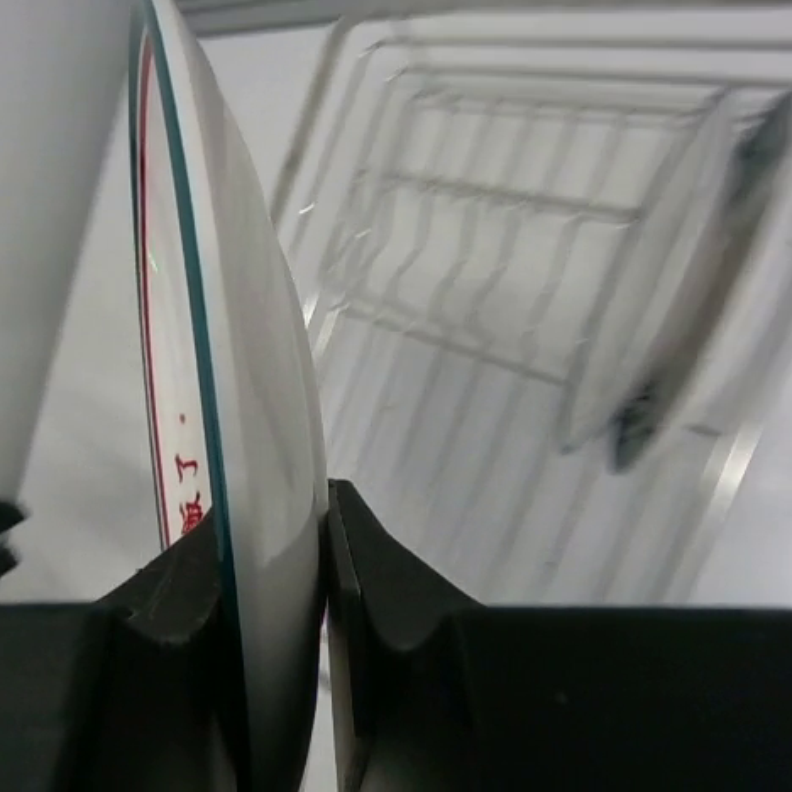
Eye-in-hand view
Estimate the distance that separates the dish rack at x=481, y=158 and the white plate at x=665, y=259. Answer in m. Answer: 0.152 meters
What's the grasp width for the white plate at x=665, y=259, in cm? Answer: 4.9 centimeters
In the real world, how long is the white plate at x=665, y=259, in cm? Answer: 20.9 centimeters
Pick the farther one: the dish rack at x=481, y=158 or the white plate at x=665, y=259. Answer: the dish rack
